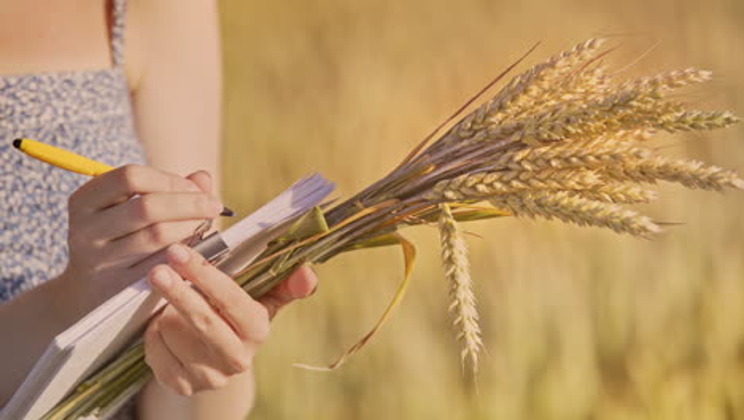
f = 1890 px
Give me the width of the yellow pencil, please.
A: 10 millimeters B: 23 millimeters
A
The wheat ear at (460, 288) — how wide is it in reality in millimetres?
11 millimeters.
So how long's the wheat ear at (460, 288)?
A: 91 millimeters B: 46 millimeters C: 182 millimeters
A
What distance separates the wheat ear at (460, 288) from the camera?
A: 299 millimeters B: 551 millimeters C: 1017 millimeters D: 162 millimeters
C
If I'm looking through this camera, how far away is the yellow pencil?
A: 2456 millimeters B: 1152 millimeters
B
